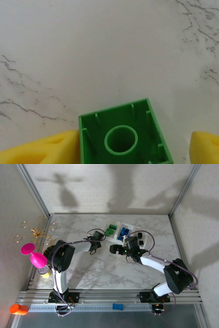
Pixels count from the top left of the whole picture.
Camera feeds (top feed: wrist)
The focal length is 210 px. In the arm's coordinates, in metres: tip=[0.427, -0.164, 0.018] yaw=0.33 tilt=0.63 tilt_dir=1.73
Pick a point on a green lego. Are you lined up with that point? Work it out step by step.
Green lego: pixel (124, 154)
Where the gripper would land if lowered vertically: (137, 141)
Gap right in the picture ~ -0.008 m
Gap up in the picture ~ -0.001 m
Picture right, in the arm's axes = (cos(yaw), sin(yaw)) = (cos(0.33), sin(0.33)) = (0.946, 0.324)
Picture up, in the arm's axes = (-sin(yaw), cos(yaw)) = (-0.324, 0.946)
Move = gap right * picture right + gap up * picture up = -0.008 * (0.946, 0.324) + (-0.001) * (-0.324, 0.946) = (-0.007, -0.004) m
Goal = tip + move = (0.427, -0.164) + (-0.007, -0.004) = (0.420, -0.168) m
Distance to move = sqrt((-0.007)**2 + (-0.004)**2) = 0.008 m
Lined up (within 0.02 m)? 0.008 < 0.02, so yes
